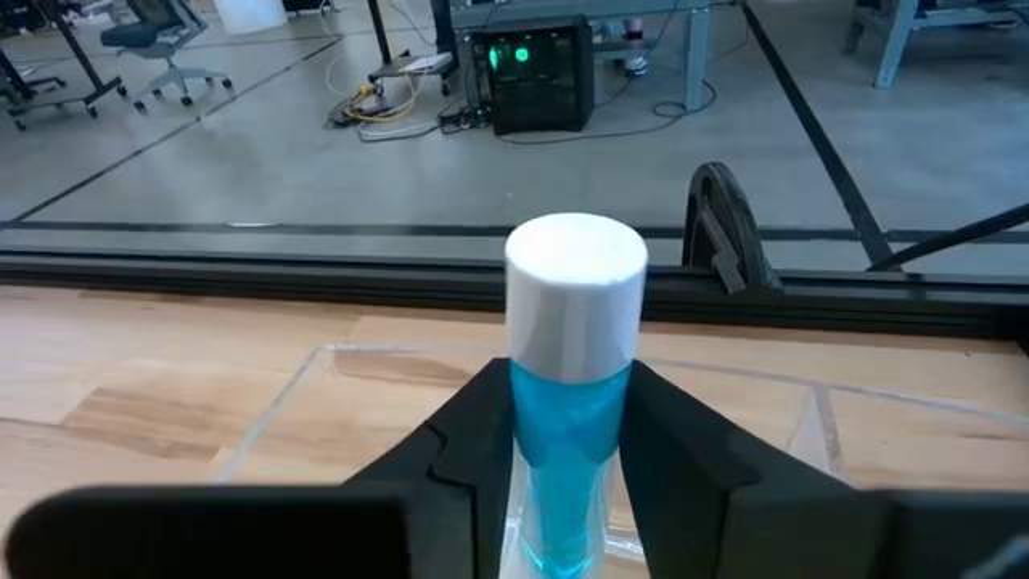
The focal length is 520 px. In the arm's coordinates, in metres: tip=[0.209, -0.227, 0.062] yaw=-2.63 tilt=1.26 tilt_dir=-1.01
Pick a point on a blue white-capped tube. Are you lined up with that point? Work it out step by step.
Blue white-capped tube: at (566, 404)
Going straight down, the gripper lands at: (565, 380)
Error right in the image ~ 0.000 m
Error up in the image ~ -0.018 m
Image right, in the arm's axes = (cos(yaw), sin(yaw)) = (cos(-2.63), sin(-2.63)) = (-0.872, -0.490)
Image up, in the arm's axes = (-sin(yaw), cos(yaw)) = (0.490, -0.872)
Move = error right * image right + error up * image up = 0.000 * (-0.872, -0.490) + (-0.018) * (0.490, -0.872) = (-0.009, 0.016) m
Goal = tip + move = (0.209, -0.227) + (-0.009, 0.016) = (0.200, -0.211) m
Length of the move = sqrt((-0.009)**2 + 0.016**2) = 0.018 m
Lined up (within 0.02 m)? 0.018 < 0.02, so yes
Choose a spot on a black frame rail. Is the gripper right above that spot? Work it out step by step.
Black frame rail: at (323, 280)
Going straight down, the gripper lands at: (565, 380)
Error right in the image ~ -0.128 m
Error up in the image ~ 0.154 m
Image right, in the arm's axes = (cos(yaw), sin(yaw)) = (cos(-2.63), sin(-2.63)) = (-0.872, -0.490)
Image up, in the arm's axes = (-sin(yaw), cos(yaw)) = (0.490, -0.872)
Move = error right * image right + error up * image up = -0.128 * (-0.872, -0.490) + 0.154 * (0.490, -0.872) = (0.187, -0.072) m
Goal = tip + move = (0.209, -0.227) + (0.187, -0.072) = (0.396, -0.299) m
Length of the move = sqrt(0.187**2 + (-0.072)**2) = 0.200 m
Lined up (within 0.02 m)? 0.200 >= 0.02, so no
